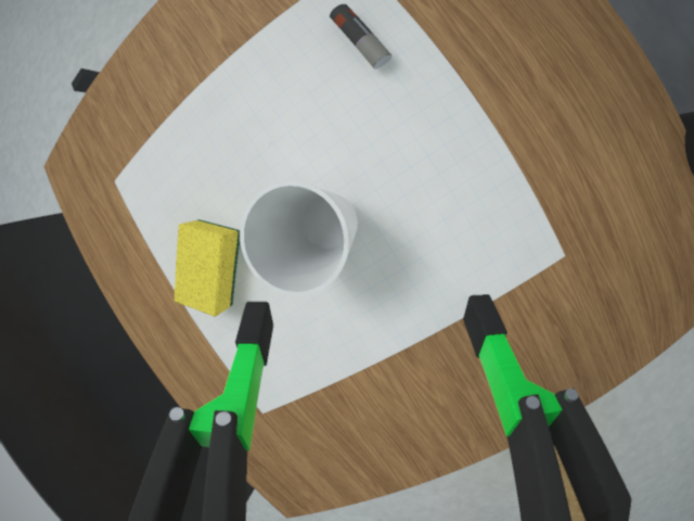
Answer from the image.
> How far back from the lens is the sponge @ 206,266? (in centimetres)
Approximately 32.8 cm
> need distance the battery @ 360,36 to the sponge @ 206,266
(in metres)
Approximately 0.261 m
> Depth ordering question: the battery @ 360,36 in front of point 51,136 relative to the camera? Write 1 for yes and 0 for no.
1
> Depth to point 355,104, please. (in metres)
Approximately 0.300 m
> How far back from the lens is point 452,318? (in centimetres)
Approximately 32.6 cm
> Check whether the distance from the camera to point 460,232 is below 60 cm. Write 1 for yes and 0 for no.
1
